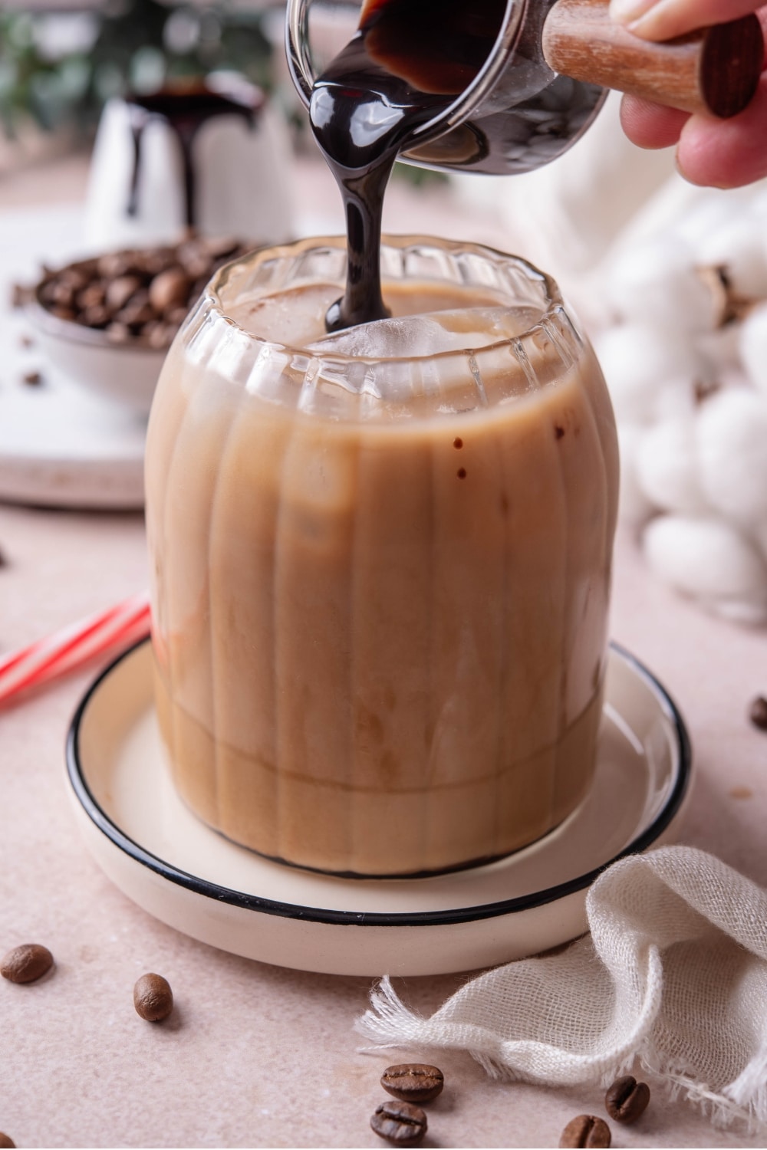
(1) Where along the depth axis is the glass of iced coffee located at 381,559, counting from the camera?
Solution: 31.7 cm
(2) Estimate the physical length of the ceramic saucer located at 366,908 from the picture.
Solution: 10.1 cm
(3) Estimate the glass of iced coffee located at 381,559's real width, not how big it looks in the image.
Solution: 7.5 cm
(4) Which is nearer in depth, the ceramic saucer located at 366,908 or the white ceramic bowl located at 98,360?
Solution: The ceramic saucer
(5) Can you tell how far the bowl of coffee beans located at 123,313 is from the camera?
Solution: 49.8 cm
